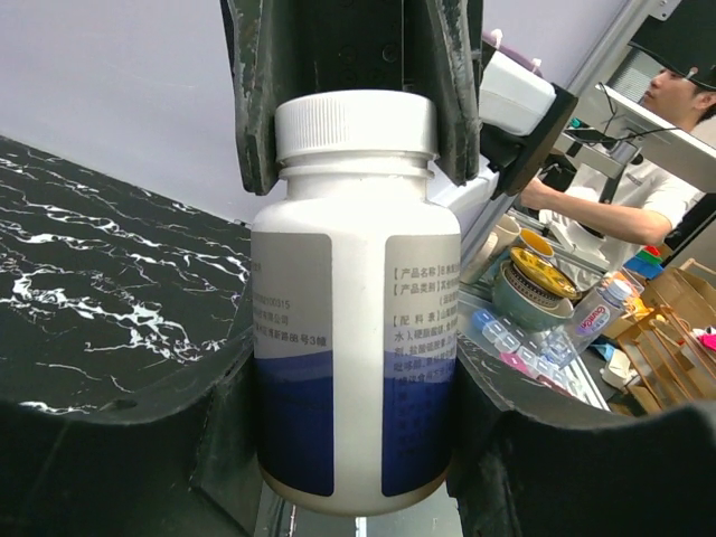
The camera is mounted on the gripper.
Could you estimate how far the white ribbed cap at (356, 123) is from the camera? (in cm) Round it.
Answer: 9 cm
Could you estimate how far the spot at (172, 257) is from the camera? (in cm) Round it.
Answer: 56 cm
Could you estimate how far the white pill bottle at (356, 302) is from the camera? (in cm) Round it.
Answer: 9 cm
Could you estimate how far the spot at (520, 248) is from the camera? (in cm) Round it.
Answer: 83 cm
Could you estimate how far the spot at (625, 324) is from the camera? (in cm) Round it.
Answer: 269 cm
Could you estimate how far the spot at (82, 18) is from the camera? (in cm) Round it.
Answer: 58 cm
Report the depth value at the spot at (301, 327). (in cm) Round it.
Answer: 9 cm
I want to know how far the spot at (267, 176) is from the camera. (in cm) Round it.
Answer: 10 cm
